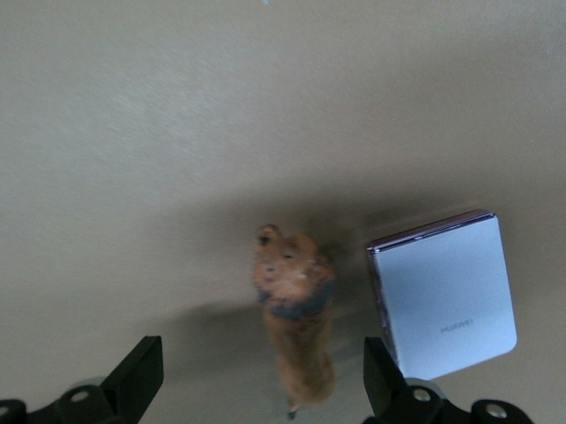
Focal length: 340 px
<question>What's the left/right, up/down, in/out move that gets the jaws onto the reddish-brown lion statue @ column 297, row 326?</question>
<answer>1.5 cm to the right / 1.6 cm up / 1.5 cm back.</answer>
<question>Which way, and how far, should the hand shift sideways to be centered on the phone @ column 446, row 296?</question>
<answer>10.3 cm to the right.</answer>
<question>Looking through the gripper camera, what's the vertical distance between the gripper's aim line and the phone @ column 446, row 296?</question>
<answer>1.3 cm up.</answer>
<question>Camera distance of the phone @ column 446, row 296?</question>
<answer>Roughly 19.6 cm.</answer>
